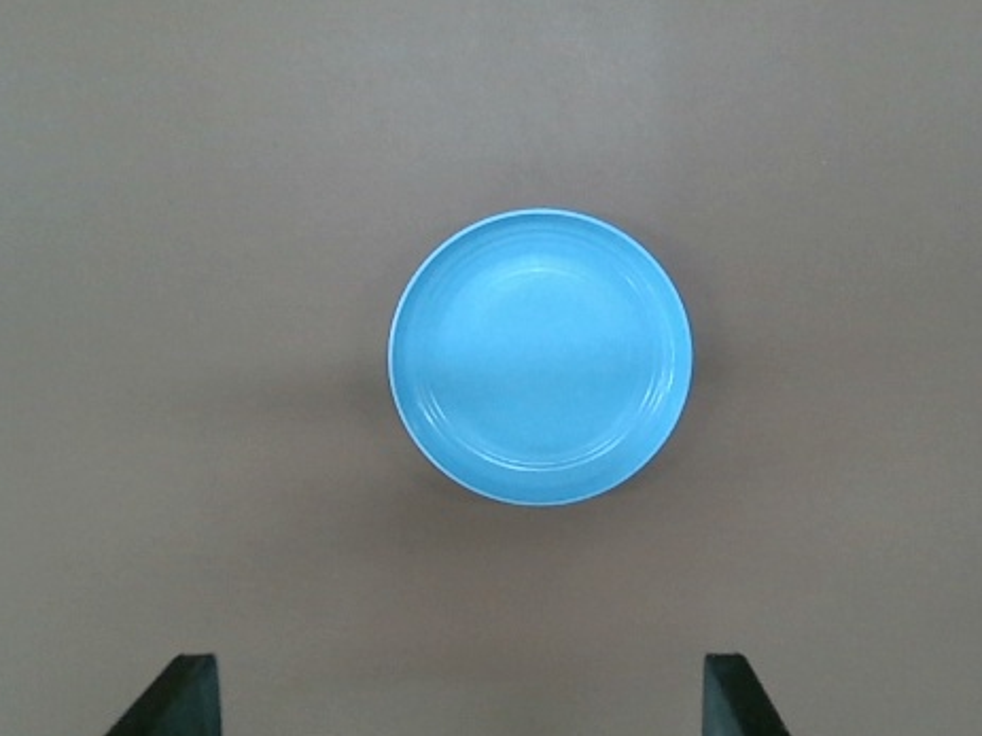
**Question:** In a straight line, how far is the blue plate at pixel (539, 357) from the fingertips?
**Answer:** Roughly 39.5 centimeters.

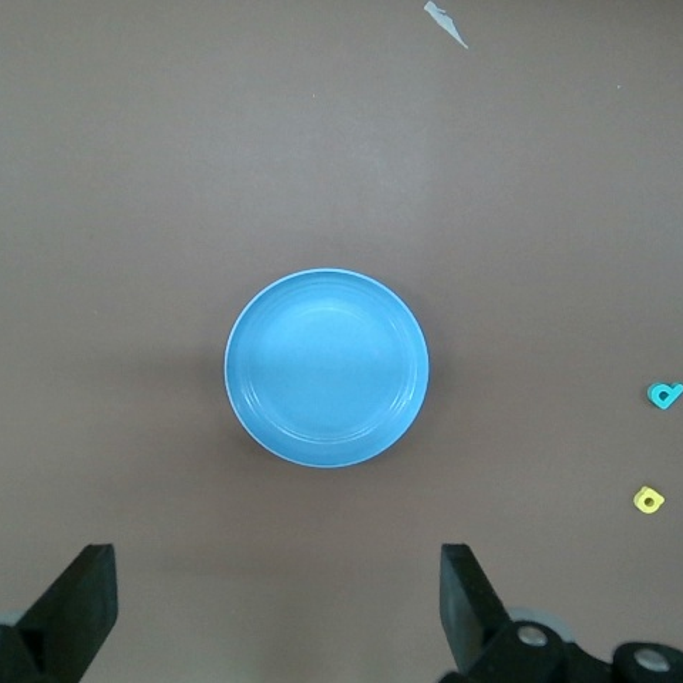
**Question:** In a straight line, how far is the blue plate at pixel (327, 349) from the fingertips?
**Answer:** Roughly 39.0 centimeters.

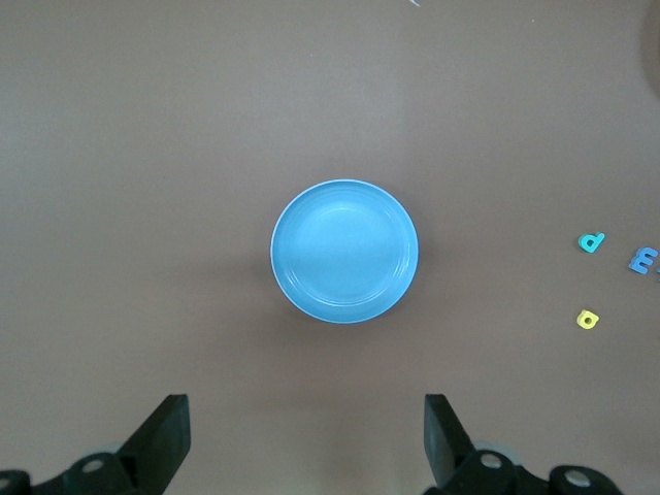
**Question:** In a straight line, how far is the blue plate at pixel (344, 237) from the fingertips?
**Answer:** Roughly 39.6 centimeters.

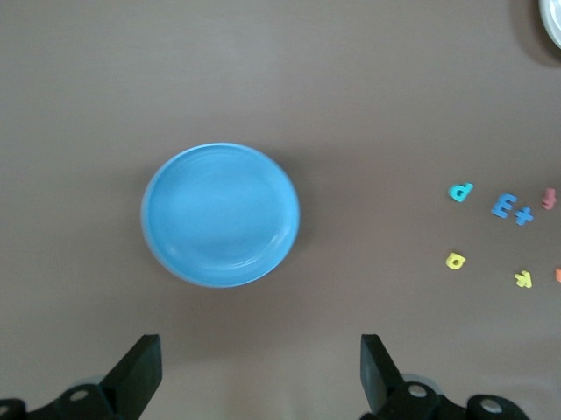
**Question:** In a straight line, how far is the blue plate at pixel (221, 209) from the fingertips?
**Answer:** Roughly 30.8 centimeters.

